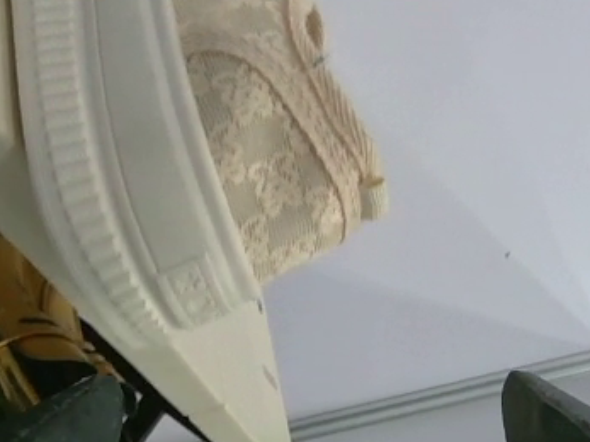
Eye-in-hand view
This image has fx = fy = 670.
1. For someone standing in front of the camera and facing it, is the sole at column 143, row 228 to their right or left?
right
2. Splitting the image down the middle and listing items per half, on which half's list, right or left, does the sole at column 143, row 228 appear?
left
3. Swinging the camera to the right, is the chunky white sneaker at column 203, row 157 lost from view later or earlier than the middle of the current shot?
earlier
